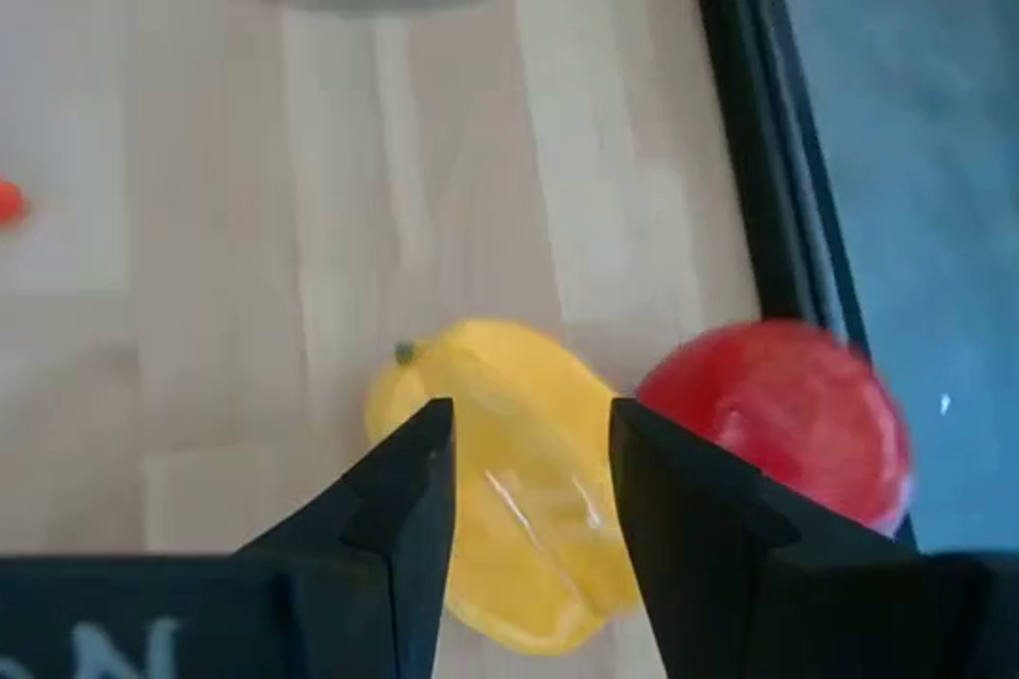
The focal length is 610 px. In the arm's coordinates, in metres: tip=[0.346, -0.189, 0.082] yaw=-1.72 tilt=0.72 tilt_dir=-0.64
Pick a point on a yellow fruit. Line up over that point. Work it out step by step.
Yellow fruit: at (542, 583)
Going straight down, the gripper lands at: (403, 467)
Offset right in the picture: about 0.026 m
Offset up in the picture: about -0.030 m
Picture right, in the arm's axes = (cos(yaw), sin(yaw)) = (cos(-1.72), sin(-1.72)) = (-0.149, -0.989)
Picture up, in the arm's axes = (-sin(yaw), cos(yaw)) = (0.989, -0.149)
Move = offset right * picture right + offset up * picture up = 0.026 * (-0.149, -0.989) + (-0.030) * (0.989, -0.149) = (-0.034, -0.021) m
Target = tip + move = (0.346, -0.189) + (-0.034, -0.021) = (0.312, -0.210) m
Distance to move = sqrt((-0.034)^2 + (-0.021)^2) = 0.040 m
Lined up before the move (within 0.02 m)? 0.040 >= 0.02, so no
